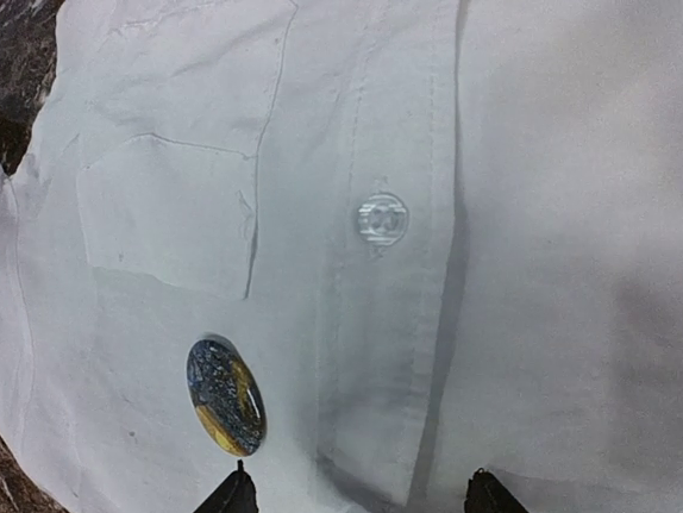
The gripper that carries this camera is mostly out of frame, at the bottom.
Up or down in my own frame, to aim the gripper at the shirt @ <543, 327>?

Up

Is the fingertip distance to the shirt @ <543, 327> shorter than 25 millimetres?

No

